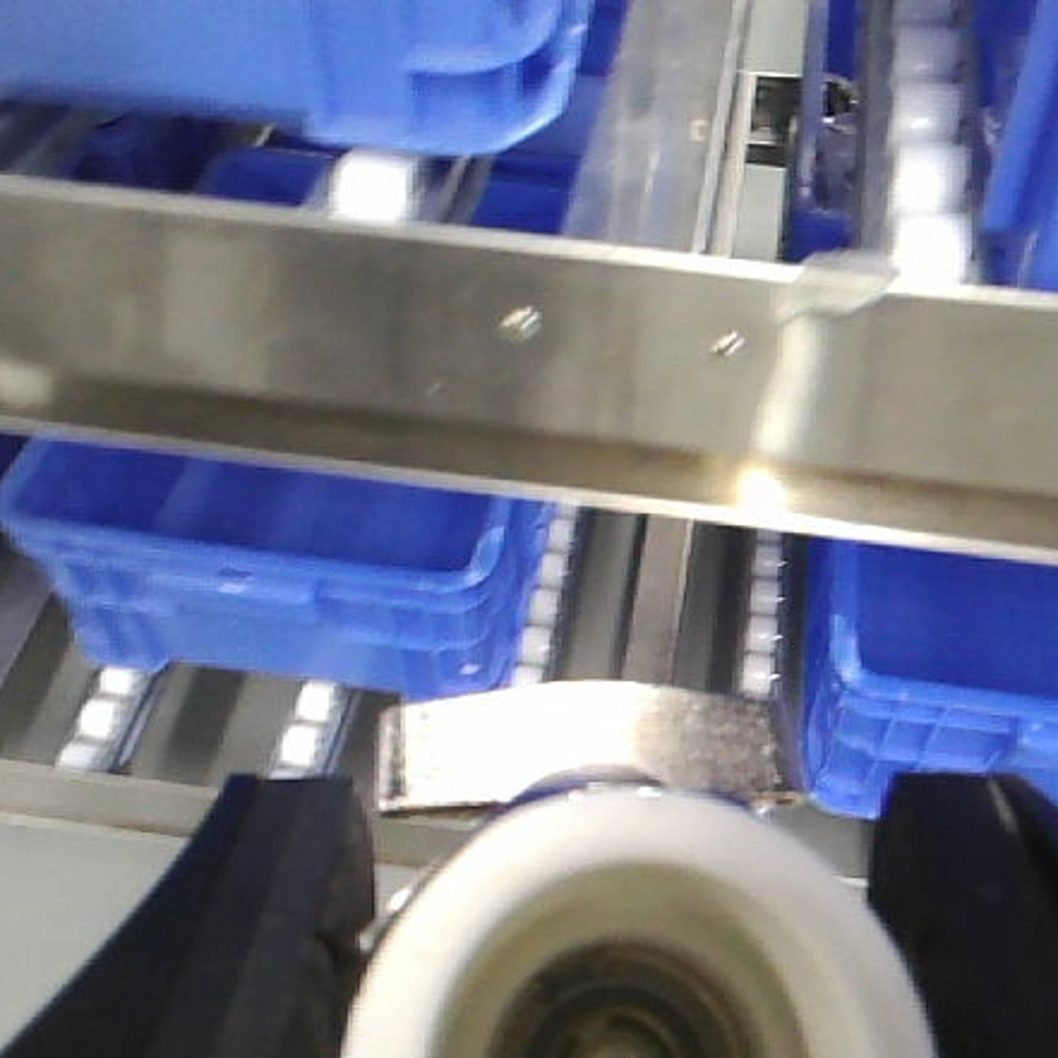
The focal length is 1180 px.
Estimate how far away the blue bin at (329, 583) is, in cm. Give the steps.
True size: about 33.0 cm
Opposite edges: (15, 544), (524, 608)
Size in pixels = sqrt((524 - 15)^2 + (608 - 544)^2) = 513 px
Depth = focal length * true size / size in pixels = 1180 * 33.0 / 513 = 75.9 cm
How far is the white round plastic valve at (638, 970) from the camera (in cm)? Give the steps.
True size: about 4.1 cm
Opposite edges: (368, 970), (905, 970)
Size in pixels = 905 - 368 = 537 px
Depth = focal length * true size / size in pixels = 1180 * 4.1 / 537 = 9.0 cm
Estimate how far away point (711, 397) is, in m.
0.335
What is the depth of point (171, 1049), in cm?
7.5
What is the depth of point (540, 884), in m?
0.095
